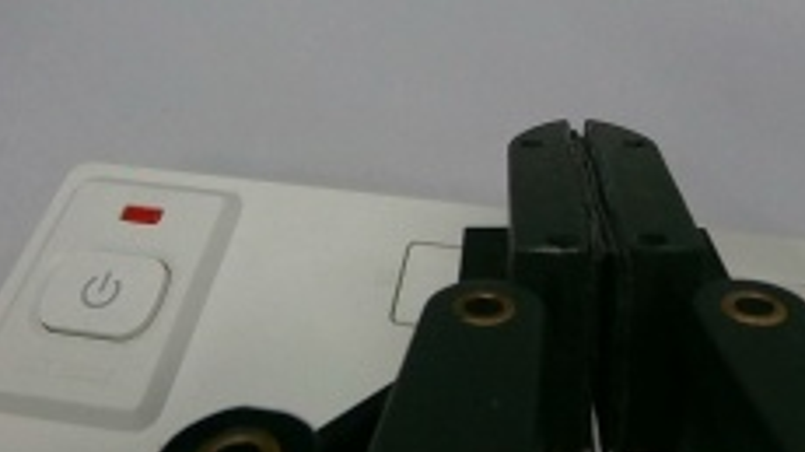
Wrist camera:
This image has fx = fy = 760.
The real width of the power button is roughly 1.8 cm.
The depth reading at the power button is 11.4 cm.
